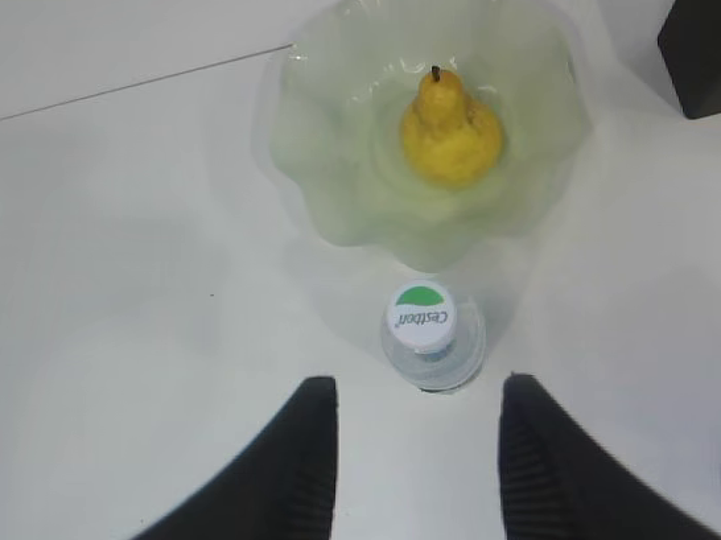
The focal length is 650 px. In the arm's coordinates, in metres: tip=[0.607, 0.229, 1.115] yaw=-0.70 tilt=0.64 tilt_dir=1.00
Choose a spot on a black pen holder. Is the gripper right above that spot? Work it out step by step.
Black pen holder: at (719, 71)
Going straight down, the gripper lands at: (453, 427)
Error right in the image ≈ 0.173 m
Error up in the image ≈ 0.224 m
Image right, in the arm's axes = (cos(yaw), sin(yaw)) = (cos(-0.70), sin(-0.70)) = (0.765, -0.644)
Image up, in the arm's axes = (-sin(yaw), cos(yaw)) = (0.644, 0.765)
Move = error right × image right + error up × image up = 0.173 × (0.765, -0.644) + 0.224 × (0.644, 0.765) = (0.277, 0.060) m
Goal = tip + move = (0.607, 0.229) + (0.277, 0.060) = (0.884, 0.289) m
Length of the move = √(0.277² + 0.060²) = 0.283 m
Lined up (within 0.02 m)? 0.283 ≥ 0.02, so no
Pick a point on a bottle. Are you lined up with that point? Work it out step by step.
Bottle: at (432, 333)
Going straight down, the gripper lands at: (453, 427)
Error right in the image ≈ -0.006 m
Error up in the image ≈ 0.040 m
Image right, in the arm's axes = (cos(yaw), sin(yaw)) = (cos(-0.70), sin(-0.70)) = (0.765, -0.644)
Image up, in the arm's axes = (-sin(yaw), cos(yaw)) = (0.644, 0.765)
Move = error right × image right + error up × image up = -0.006 × (0.765, -0.644) + 0.040 × (0.644, 0.765) = (0.021, 0.034) m
Goal = tip + move = (0.607, 0.229) + (0.021, 0.034) = (0.628, 0.263) m
Length of the move = √(0.021² + 0.034²) = 0.040 m
Lined up (within 0.02 m)? 0.040 ≥ 0.02, so no
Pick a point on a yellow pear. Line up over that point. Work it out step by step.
Yellow pear: at (452, 137)
Going straight down, the gripper lands at: (453, 427)
Error right in the image ≈ 0.002 m
Error up in the image ≈ 0.185 m
Image right, in the arm's axes = (cos(yaw), sin(yaw)) = (cos(-0.70), sin(-0.70)) = (0.765, -0.644)
Image up, in the arm's axes = (-sin(yaw), cos(yaw)) = (0.644, 0.765)
Move = error right × image right + error up × image up = 0.002 × (0.765, -0.644) + 0.185 × (0.644, 0.765) = (0.121, 0.140) m
Goal = tip + move = (0.607, 0.229) + (0.121, 0.140) = (0.728, 0.369) m
Length of the move = √(0.121² + 0.140²) = 0.185 m
Lined up before the move (within 0.02 m)? 0.185 ≥ 0.02, so no
